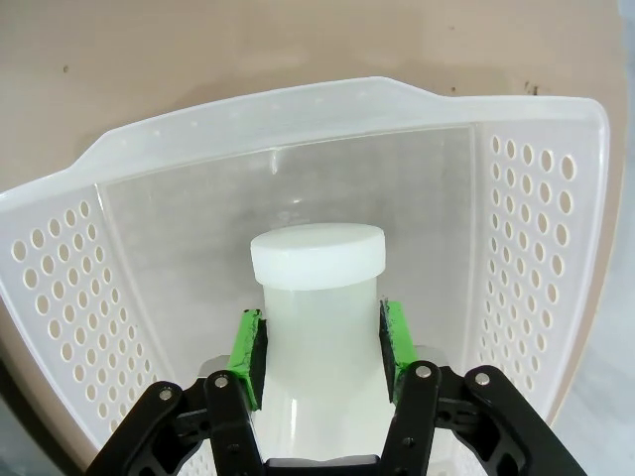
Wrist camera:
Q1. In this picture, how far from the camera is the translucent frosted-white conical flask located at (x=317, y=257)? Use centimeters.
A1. 11.9 cm

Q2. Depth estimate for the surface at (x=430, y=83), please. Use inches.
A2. 5.7 in

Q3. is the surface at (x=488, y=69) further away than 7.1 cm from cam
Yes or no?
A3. Yes

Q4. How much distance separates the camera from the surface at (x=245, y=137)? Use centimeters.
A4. 8.1 cm

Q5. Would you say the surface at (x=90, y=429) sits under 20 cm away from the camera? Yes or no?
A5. Yes

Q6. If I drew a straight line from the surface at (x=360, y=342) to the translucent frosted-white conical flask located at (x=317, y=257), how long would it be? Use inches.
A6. 1.4 in

